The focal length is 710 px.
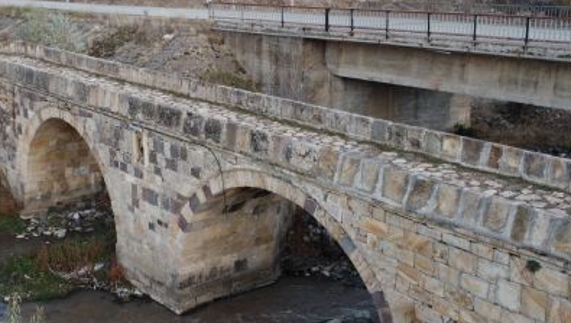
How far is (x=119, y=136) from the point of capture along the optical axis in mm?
12513

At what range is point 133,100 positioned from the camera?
39.2 feet

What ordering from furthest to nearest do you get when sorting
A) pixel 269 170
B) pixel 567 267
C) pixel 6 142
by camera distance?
1. pixel 6 142
2. pixel 269 170
3. pixel 567 267

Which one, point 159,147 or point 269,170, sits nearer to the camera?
point 269,170

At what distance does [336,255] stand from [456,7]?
13.0 metres

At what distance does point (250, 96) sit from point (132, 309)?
14.0ft

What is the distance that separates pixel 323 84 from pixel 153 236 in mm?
8602

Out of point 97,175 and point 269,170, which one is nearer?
point 269,170

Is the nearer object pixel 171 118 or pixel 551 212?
pixel 551 212

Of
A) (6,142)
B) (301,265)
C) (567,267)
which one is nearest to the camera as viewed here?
(567,267)

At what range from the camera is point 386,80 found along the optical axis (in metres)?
17.9

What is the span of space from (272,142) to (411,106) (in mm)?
11465

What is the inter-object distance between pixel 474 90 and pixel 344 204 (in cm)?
819

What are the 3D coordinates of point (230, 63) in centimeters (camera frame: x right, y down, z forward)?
(-169, -300, 2196)

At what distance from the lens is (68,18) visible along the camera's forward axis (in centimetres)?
2557

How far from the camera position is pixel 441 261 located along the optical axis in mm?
7680

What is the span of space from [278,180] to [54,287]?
5888 mm

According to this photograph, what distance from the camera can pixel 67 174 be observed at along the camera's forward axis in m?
16.8

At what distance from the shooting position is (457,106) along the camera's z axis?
21.2 m

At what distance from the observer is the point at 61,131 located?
16.0 metres

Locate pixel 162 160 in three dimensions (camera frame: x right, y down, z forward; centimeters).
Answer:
(-200, -2, 1158)

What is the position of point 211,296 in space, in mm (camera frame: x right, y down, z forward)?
(-1298, 2366, 12445)

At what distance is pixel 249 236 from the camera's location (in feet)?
41.0
